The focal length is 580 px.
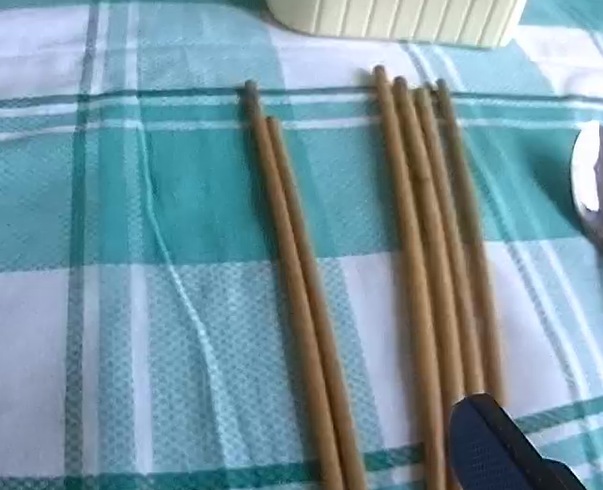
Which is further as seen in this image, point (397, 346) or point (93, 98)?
point (93, 98)

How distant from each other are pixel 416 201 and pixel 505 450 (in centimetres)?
15.9

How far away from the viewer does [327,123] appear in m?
0.267

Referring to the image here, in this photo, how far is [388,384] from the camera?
0.631 ft

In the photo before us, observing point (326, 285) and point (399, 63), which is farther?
point (399, 63)

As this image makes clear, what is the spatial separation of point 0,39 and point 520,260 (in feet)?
0.924

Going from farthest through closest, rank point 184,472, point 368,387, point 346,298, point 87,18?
point 87,18
point 346,298
point 368,387
point 184,472

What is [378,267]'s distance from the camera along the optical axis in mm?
222

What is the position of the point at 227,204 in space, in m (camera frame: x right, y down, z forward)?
(-0.029, -0.016, 0.227)

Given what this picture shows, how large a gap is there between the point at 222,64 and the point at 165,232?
0.110m

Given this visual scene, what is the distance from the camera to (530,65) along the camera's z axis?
33.8cm

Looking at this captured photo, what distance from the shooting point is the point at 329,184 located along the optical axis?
0.244 m

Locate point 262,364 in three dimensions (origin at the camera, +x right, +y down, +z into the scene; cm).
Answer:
(-1.2, 3.9, 18.9)

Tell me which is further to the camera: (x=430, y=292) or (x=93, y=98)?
(x=93, y=98)

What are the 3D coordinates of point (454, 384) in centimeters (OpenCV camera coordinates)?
(5.4, 4.7, 19.2)

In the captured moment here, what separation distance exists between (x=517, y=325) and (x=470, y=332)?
2.6 cm

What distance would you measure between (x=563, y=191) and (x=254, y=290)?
0.169m

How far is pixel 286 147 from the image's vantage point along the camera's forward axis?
0.248m

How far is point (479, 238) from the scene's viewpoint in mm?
233

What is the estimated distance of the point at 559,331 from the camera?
8.58 inches

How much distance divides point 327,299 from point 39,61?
0.187 metres

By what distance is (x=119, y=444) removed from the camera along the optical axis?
161 mm

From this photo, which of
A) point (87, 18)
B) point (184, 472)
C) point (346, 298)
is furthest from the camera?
point (87, 18)
